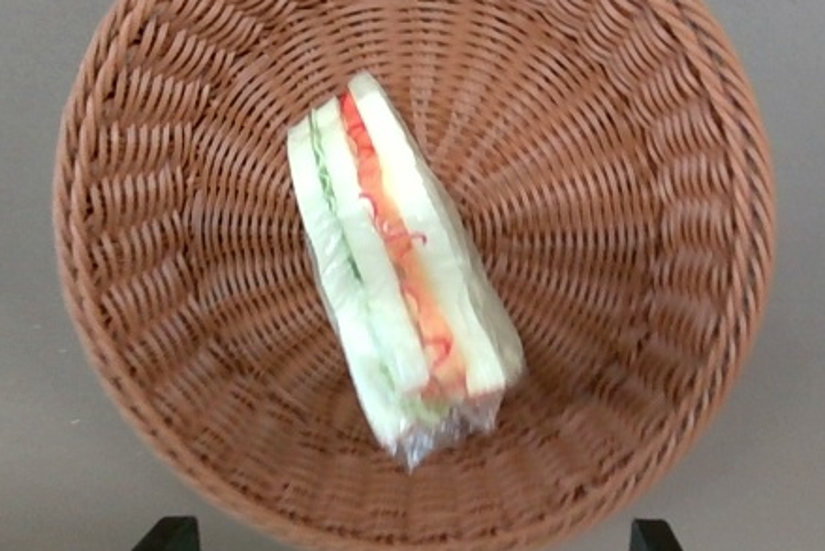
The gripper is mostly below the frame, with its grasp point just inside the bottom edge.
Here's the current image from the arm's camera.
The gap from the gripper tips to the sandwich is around 120 mm.
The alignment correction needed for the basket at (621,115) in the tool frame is 77 mm right and 104 mm up.
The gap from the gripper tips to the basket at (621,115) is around 218 mm.
